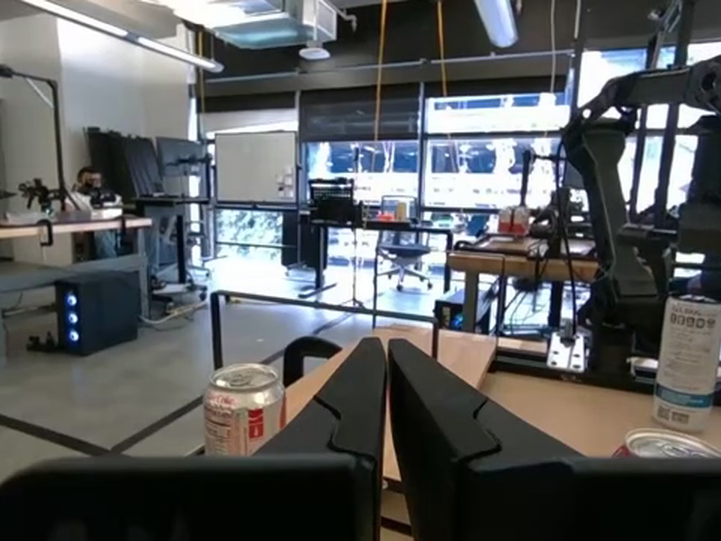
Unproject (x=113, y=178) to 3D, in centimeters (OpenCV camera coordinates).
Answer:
(-228.7, -85.4, 439.4)

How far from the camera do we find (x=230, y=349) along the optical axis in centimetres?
331.8

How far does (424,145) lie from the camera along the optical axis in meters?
4.949

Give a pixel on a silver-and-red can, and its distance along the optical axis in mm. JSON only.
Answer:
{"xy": [242, 409], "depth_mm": 365}

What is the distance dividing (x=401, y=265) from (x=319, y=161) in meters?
1.513

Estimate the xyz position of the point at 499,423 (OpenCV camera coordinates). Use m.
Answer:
(0.019, 0.021, 0.068)

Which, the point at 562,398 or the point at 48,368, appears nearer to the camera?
the point at 562,398

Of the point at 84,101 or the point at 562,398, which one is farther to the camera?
the point at 84,101

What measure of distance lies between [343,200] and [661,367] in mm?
4223

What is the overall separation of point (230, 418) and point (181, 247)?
4.618 m

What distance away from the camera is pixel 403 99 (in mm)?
5064

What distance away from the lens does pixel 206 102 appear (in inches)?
225.73

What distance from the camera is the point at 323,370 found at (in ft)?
2.082

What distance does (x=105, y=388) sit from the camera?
9.724ft

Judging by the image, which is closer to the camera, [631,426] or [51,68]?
[631,426]

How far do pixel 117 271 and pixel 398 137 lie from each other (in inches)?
117.62

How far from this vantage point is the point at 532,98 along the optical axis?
15.373ft

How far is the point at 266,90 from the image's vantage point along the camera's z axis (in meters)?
5.495
